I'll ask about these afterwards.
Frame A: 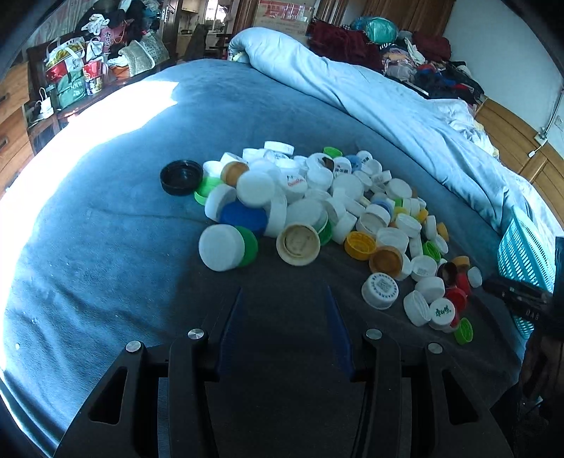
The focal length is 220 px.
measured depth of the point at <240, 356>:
0.12 m
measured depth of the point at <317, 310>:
0.15 m
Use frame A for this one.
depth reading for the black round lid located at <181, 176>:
0.17 m
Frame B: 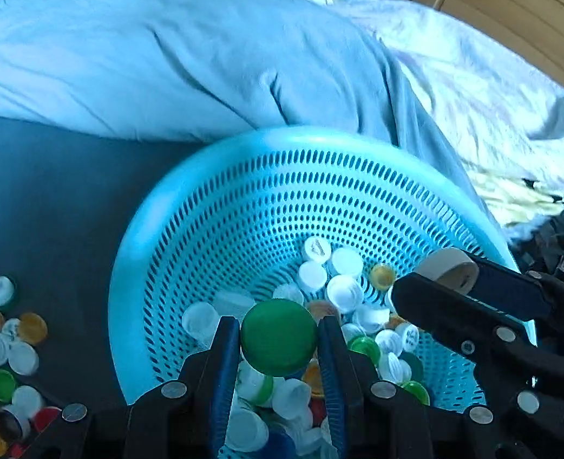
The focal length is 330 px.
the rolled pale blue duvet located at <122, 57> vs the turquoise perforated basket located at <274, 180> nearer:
the turquoise perforated basket
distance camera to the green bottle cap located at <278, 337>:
0.12 m
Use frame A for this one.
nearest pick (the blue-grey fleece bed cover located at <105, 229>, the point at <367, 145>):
the blue-grey fleece bed cover located at <105, 229>
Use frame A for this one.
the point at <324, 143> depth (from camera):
0.35 m
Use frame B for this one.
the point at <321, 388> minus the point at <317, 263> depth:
-0.10 m
